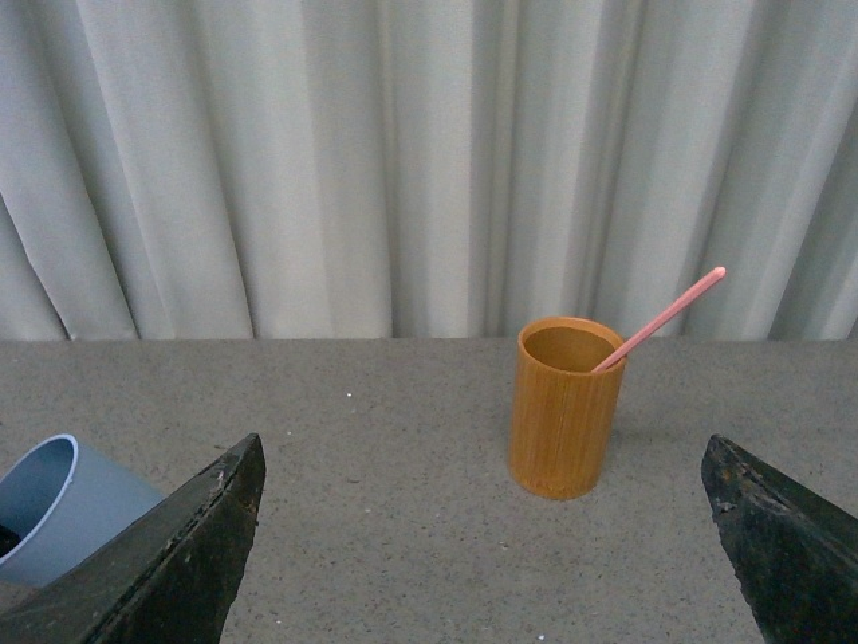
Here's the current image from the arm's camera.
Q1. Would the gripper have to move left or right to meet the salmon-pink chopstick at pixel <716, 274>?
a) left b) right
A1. b

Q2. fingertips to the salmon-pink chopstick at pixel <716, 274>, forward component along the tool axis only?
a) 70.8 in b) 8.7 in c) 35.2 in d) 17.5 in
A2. b

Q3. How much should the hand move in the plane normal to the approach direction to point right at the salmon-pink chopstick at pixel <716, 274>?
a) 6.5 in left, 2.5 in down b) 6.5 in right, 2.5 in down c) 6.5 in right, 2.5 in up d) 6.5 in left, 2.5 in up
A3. b

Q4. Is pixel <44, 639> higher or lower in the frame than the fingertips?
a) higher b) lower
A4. b

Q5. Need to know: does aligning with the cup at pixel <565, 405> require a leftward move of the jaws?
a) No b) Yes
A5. a

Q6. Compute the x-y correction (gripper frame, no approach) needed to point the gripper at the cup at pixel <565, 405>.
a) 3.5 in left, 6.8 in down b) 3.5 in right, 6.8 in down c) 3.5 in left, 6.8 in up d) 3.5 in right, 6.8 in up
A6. b

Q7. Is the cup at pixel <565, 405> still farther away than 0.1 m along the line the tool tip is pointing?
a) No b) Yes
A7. b

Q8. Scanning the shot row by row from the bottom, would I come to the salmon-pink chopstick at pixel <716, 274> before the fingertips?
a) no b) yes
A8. a

